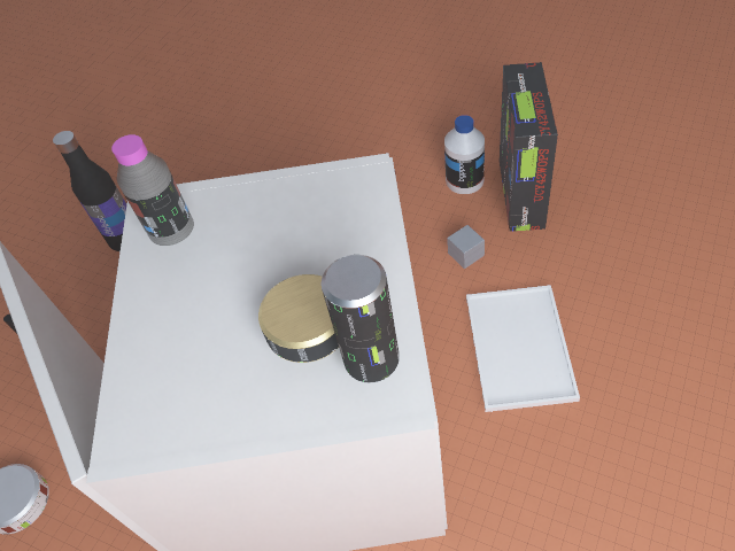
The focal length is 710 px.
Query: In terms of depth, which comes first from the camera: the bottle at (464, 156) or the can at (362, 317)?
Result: can
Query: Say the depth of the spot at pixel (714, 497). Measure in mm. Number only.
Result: 863
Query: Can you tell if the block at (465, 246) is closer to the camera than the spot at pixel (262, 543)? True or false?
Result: false
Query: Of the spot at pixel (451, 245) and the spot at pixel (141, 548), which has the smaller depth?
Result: spot at pixel (141, 548)
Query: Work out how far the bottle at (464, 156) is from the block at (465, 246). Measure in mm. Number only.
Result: 156
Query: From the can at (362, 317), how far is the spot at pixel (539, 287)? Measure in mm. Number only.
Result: 569
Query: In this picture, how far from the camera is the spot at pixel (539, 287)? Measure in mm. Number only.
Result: 1068
